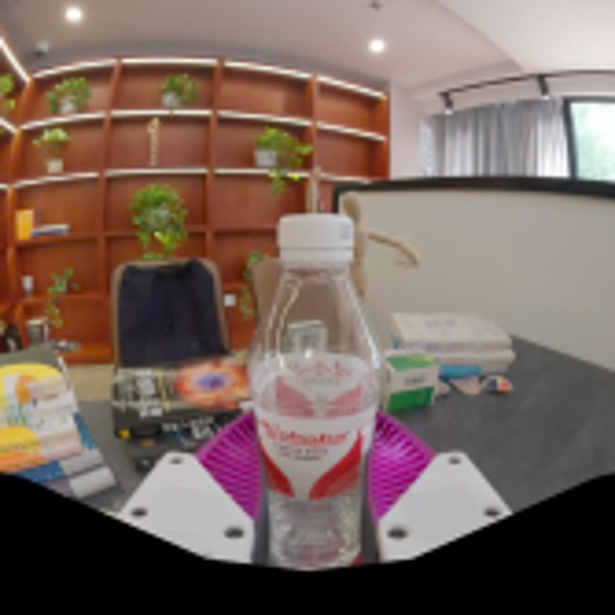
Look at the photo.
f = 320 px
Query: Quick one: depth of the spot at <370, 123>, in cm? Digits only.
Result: 267.1
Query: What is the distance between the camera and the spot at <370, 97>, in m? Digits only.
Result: 2.536
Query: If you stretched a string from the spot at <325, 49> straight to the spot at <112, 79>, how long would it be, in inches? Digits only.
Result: 65.1
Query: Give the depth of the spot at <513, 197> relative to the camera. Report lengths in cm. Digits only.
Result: 69.1
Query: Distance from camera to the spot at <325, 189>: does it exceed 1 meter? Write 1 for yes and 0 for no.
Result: 1
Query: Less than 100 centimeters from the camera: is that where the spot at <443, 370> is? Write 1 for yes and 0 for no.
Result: 1
